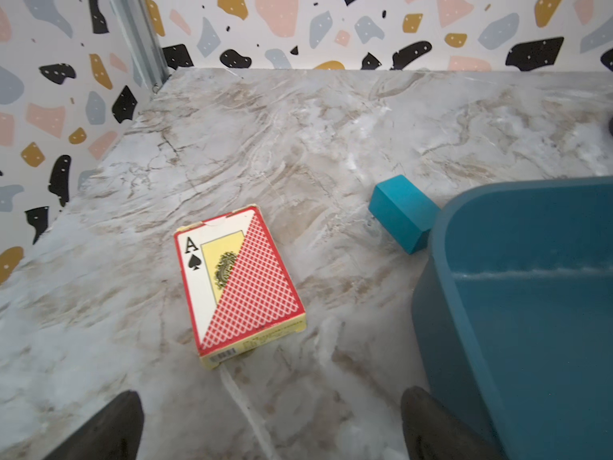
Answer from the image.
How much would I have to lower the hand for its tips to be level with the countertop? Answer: 6.1 cm
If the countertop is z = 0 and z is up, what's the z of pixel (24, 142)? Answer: 1.7 cm
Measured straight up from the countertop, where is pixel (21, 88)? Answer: 5.3 cm
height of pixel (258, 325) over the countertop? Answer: 2.1 cm
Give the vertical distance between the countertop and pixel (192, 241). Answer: 2.1 cm
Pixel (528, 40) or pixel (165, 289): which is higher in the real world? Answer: pixel (528, 40)
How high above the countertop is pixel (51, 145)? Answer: 0.0 cm
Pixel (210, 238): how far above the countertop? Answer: 2.1 cm
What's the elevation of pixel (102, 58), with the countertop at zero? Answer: 3.7 cm
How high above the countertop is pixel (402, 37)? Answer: 3.1 cm
